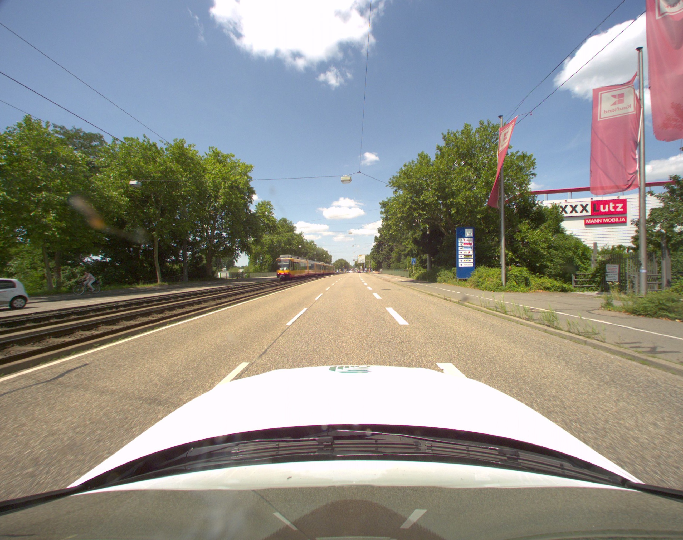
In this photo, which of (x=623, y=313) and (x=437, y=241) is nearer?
(x=623, y=313)

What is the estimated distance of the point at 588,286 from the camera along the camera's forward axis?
14361mm

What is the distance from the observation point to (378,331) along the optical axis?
615 centimetres

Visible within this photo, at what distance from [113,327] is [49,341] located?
4.83 ft

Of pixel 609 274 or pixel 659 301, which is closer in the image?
pixel 659 301

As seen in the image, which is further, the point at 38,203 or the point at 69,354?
the point at 38,203

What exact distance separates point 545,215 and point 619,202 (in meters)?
81.6

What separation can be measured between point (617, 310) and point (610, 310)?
6.7 inches

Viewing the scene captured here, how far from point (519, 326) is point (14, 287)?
21005 mm

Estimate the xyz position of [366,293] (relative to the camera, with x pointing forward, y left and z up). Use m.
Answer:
(15.92, -1.23, -1.52)

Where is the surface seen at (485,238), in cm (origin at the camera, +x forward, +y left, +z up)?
(2308, -1256, 266)

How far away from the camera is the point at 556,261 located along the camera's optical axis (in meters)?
21.5

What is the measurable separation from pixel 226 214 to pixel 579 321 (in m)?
37.6

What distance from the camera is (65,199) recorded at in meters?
16.6

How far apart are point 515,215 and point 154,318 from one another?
87.7ft

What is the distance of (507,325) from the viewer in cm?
673

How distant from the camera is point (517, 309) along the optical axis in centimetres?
733

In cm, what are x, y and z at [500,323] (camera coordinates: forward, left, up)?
(709, -429, -149)

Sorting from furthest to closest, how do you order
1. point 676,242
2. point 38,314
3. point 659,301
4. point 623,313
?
point 676,242 > point 38,314 > point 623,313 > point 659,301

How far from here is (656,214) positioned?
35.8 ft

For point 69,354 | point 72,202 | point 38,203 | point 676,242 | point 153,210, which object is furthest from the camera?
point 153,210

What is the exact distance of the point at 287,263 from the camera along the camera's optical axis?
3898 cm

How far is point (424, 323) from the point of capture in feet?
22.9
